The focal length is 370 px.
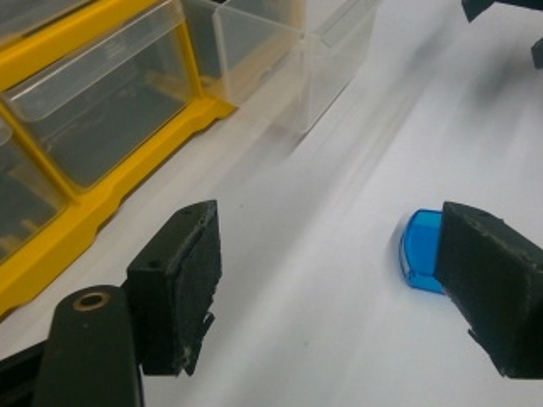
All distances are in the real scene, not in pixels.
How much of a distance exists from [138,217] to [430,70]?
292 mm

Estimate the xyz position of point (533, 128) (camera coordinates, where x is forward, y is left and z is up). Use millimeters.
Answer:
(293, -220, 64)

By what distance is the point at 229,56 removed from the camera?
25.1cm

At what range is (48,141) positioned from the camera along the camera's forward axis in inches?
8.32

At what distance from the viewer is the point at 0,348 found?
22.0 cm

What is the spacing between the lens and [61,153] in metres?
0.222

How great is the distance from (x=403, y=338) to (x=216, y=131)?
21.2cm

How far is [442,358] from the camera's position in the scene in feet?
0.646

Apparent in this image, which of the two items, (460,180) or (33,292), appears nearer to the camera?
(33,292)

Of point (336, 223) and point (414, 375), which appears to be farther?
point (336, 223)

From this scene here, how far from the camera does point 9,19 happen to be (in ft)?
0.577

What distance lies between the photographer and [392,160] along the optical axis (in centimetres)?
28.1

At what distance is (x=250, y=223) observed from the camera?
25.8cm

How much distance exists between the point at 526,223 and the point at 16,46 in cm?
31.5

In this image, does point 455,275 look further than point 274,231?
No

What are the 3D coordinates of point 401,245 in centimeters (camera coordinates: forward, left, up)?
(22.9, -8.3, -2.6)

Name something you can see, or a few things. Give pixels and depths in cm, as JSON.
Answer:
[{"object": "blue box", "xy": [421, 250], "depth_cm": 22.1}]

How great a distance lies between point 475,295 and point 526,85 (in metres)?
0.334
